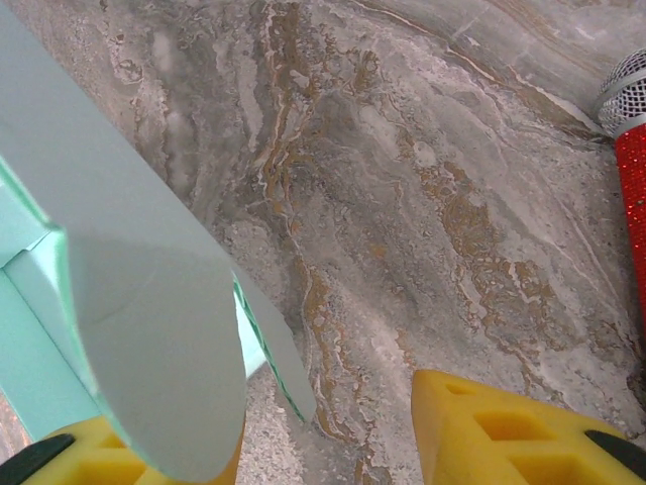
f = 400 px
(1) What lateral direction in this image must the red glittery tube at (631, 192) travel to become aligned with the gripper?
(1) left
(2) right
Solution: 1
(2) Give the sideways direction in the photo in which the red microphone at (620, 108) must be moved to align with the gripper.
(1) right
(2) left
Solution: 2
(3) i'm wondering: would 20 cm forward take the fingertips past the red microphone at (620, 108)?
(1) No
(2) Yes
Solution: 2
